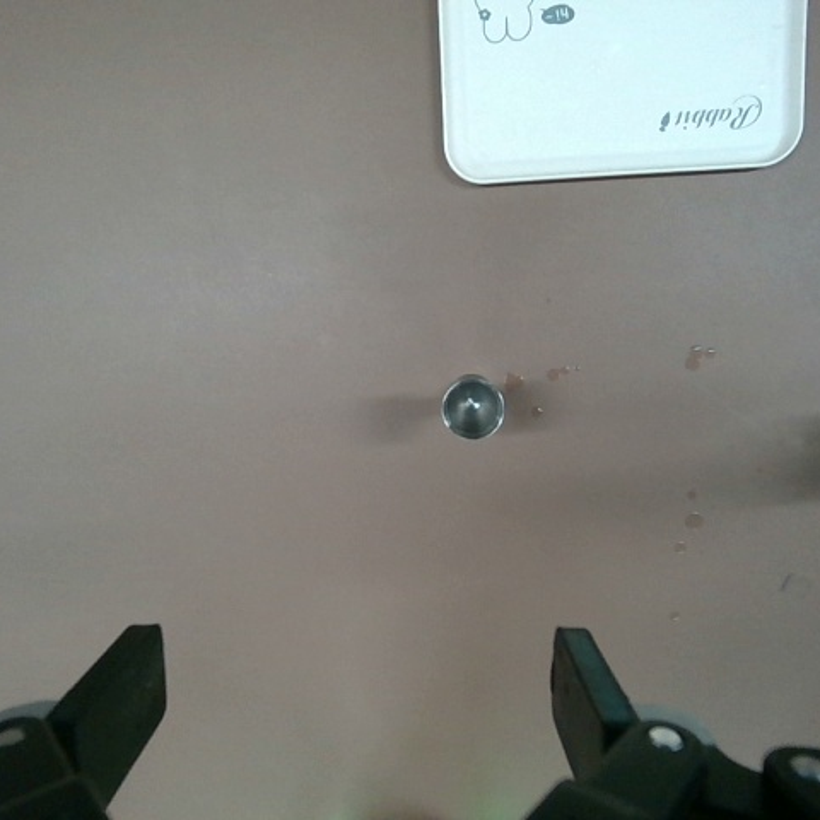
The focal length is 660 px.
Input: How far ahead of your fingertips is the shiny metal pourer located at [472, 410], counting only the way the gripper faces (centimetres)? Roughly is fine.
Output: 43
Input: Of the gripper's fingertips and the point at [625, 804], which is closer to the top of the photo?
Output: the gripper's fingertips
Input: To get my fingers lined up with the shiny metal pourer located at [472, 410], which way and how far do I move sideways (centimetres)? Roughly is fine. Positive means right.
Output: 7
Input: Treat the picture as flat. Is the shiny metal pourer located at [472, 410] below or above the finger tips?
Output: above
